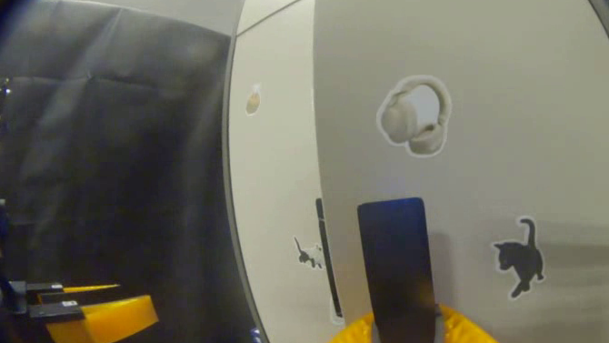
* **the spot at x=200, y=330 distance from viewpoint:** 52.0 cm
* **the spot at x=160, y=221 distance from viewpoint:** 51.7 cm
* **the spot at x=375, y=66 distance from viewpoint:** 15.7 cm
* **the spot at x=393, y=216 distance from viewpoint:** 12.5 cm
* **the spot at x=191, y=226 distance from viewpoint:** 54.6 cm
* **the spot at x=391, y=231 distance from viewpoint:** 12.5 cm
